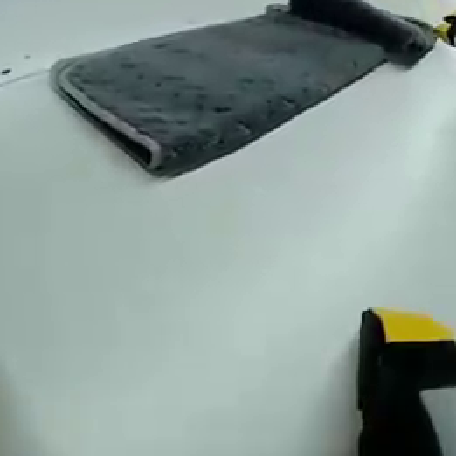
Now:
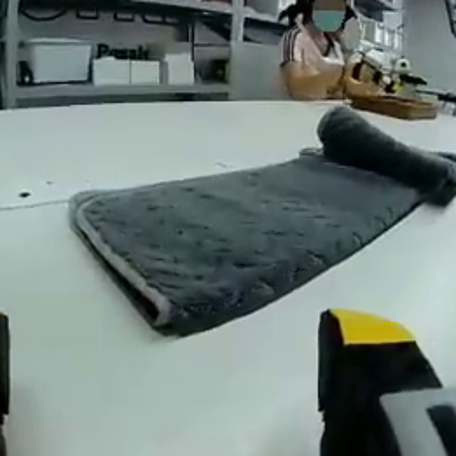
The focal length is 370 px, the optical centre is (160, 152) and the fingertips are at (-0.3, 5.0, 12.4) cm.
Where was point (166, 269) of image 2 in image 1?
[152, 118]
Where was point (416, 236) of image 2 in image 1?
[383, 89]
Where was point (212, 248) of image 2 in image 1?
[190, 96]
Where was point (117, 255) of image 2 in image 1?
[105, 110]
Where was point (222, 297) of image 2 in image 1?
[206, 138]
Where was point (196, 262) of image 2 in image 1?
[178, 110]
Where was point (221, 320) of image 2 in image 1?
[207, 159]
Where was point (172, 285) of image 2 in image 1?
[159, 130]
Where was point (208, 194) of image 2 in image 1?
[181, 49]
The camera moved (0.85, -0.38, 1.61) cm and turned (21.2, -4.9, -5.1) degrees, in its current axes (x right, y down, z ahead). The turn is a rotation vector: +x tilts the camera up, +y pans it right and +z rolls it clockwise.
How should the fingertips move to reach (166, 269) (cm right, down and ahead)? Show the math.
Match in image 1: (152, 118)
Lens distortion: small
With the camera's turn undone = (152, 118) rotated by (-21.2, 4.9, 5.1) degrees = (181, 259)
Parallax in x = 181 - 166 = 15 px
Pixels from centre = 181 - 160 = 21 px
Depth = (focal length × move right - pixels from centre × move ahead) / parallax = (370 × 0.85 - 21 × 1.61) / 15 = (314.5 - 33.81) / 15 = 280.69 / 15 = 18.7 cm
Right of the camera ≈ 0.3 cm
Down from the camera ≈ 6.1 cm
Offset = (right, down, depth) - fingertips = (0.3, 6.1, 18.7) - (-0.3, 5.0, 12.4) = (0.6, 1.1, 6.3) cm
Would closing now pinch that exact spot? no
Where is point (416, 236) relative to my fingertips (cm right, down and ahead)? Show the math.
Match in image 1: (383, 89)
Lens distortion: too large to triangulate
Depth ≈ 24.8 cm
Right of the camera ≈ 21.3 cm
Down from the camera ≈ 7.0 cm
Offset = (right, down, depth) - fingertips = (21.3, 7.0, 24.8) - (-0.3, 5.0, 12.4) = (21.6, 2.0, 12.4) cm
Would closing now pinch that exact spot? no
